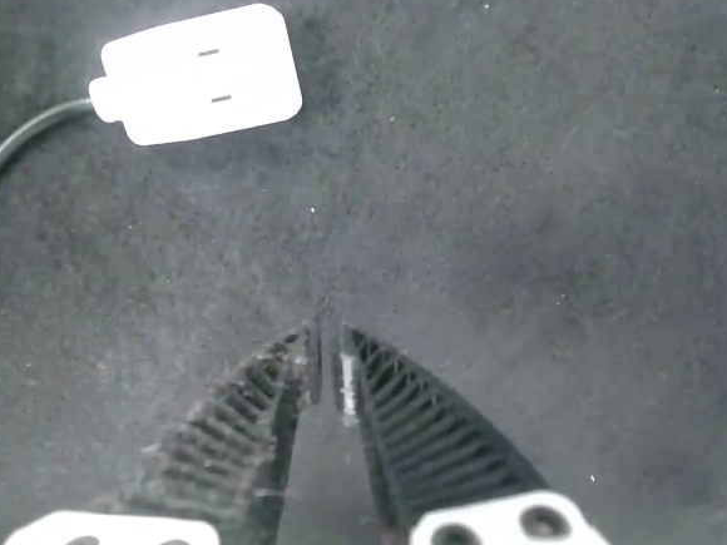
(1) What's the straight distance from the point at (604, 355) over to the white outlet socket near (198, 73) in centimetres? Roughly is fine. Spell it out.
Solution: Seventeen centimetres.
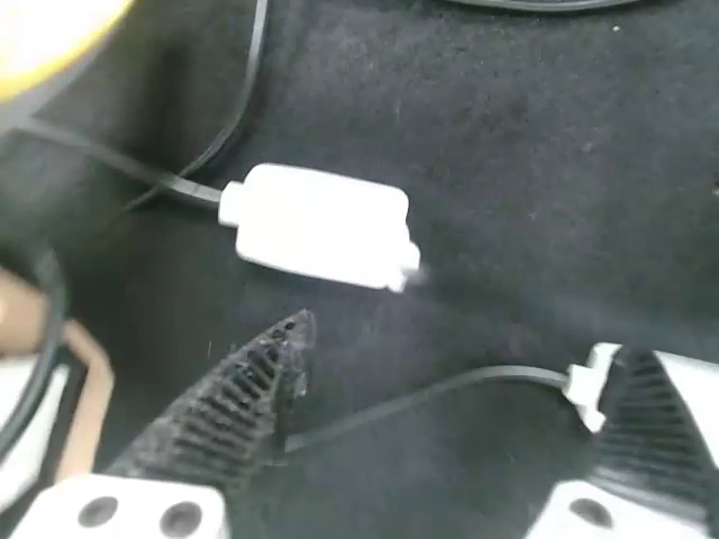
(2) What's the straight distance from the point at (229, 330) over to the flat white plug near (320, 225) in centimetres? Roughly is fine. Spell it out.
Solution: Five centimetres.
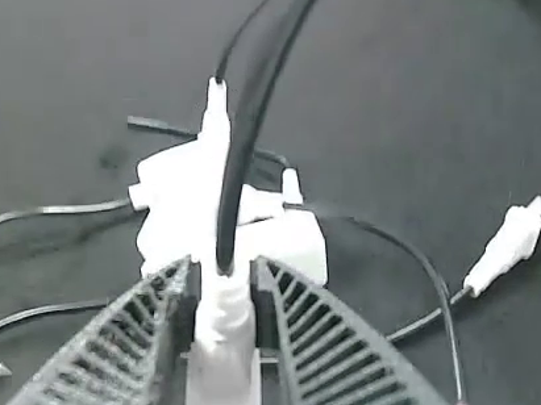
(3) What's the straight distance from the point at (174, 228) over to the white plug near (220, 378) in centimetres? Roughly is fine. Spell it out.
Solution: Fifteen centimetres.
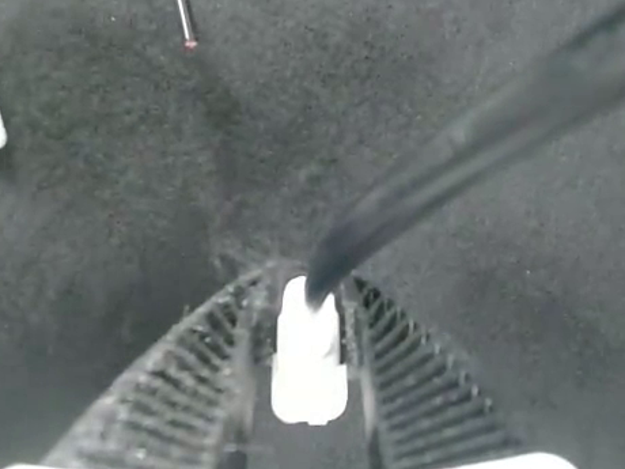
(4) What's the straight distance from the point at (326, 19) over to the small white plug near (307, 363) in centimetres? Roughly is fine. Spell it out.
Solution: Fourteen centimetres.
